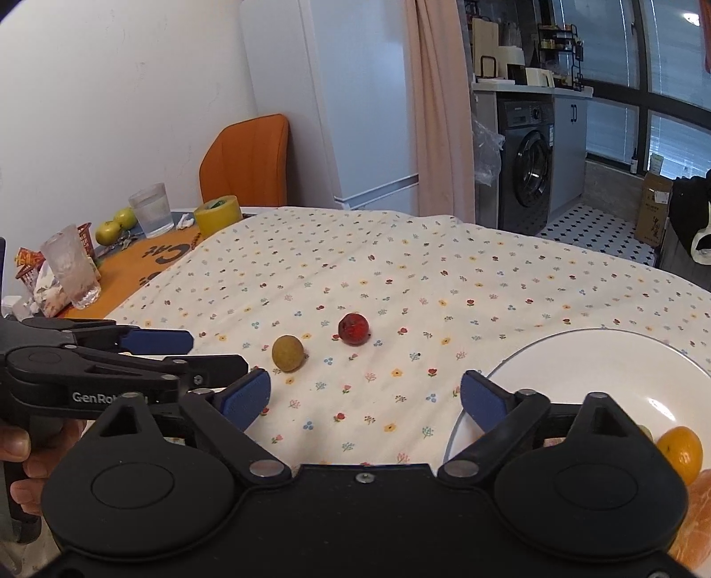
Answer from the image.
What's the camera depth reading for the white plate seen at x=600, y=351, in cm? Its depth is about 17.4 centimetres.
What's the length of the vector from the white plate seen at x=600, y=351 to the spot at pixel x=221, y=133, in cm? I'd say 136.0 centimetres.
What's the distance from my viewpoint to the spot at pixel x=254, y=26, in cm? Roughly 86.6 centimetres.
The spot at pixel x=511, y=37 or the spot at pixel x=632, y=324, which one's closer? Pretty sure it's the spot at pixel x=632, y=324.
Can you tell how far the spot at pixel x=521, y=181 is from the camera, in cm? 148.5 centimetres or so.
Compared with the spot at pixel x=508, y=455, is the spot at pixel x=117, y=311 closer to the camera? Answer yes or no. No.
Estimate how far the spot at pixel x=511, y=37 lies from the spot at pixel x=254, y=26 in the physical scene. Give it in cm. It's about 189.1 centimetres.
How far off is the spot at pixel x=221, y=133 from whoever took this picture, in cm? Looks like 111.2 centimetres.
